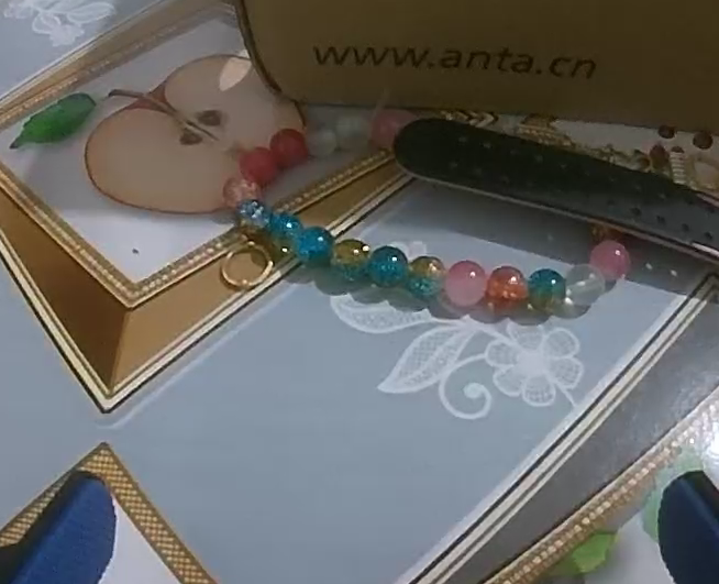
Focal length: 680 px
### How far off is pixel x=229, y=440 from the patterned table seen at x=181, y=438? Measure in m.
0.011 m

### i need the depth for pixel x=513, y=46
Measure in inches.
6.4 in

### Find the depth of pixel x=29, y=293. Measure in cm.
16.9 cm

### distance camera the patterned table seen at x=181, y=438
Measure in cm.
14.6 cm

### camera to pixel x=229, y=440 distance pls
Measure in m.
0.145 m

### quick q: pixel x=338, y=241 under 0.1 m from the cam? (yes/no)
No

